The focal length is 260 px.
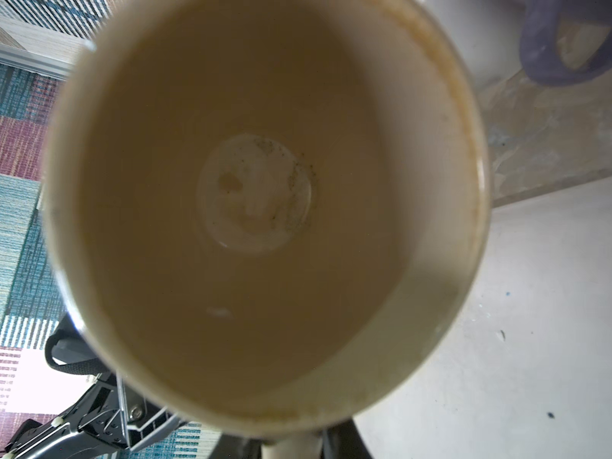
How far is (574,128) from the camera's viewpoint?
16.5 cm

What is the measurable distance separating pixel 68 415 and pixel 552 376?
43.7cm

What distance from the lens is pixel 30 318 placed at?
61.4 cm

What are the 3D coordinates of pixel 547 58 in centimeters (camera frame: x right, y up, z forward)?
(10.8, 7.2, 12.3)

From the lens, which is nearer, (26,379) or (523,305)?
(523,305)

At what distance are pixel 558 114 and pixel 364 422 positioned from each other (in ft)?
1.06

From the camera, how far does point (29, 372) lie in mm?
606

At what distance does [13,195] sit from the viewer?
0.62m

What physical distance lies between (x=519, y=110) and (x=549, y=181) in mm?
59

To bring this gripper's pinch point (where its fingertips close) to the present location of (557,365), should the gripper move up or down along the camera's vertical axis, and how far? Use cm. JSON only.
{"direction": "down", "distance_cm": 2.0}

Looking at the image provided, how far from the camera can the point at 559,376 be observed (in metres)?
0.15

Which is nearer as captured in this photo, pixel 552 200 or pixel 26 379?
pixel 552 200

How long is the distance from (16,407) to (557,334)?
1.03m

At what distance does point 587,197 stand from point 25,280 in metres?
1.00

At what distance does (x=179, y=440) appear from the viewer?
0.69 meters

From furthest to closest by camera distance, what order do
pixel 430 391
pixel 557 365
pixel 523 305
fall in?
1. pixel 430 391
2. pixel 523 305
3. pixel 557 365

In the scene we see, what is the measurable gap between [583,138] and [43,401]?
1045 mm

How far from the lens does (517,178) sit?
193 mm

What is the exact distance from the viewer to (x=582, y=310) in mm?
146

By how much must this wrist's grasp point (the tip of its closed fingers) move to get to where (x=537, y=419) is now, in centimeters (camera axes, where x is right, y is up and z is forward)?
(13.8, -5.1, 6.2)

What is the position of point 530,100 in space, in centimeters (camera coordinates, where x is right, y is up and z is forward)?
(15.7, 8.5, 19.3)

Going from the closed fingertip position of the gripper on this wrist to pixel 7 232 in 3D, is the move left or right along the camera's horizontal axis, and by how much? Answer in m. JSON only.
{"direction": "left", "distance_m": 0.765}

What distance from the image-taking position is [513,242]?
184 millimetres

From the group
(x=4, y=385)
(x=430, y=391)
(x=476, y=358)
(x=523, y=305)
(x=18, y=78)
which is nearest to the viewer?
(x=523, y=305)

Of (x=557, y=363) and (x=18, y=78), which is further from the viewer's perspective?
(x=18, y=78)

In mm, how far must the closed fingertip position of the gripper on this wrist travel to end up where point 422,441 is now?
207

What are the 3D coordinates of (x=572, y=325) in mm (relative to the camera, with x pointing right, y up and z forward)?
(142, -48, 150)
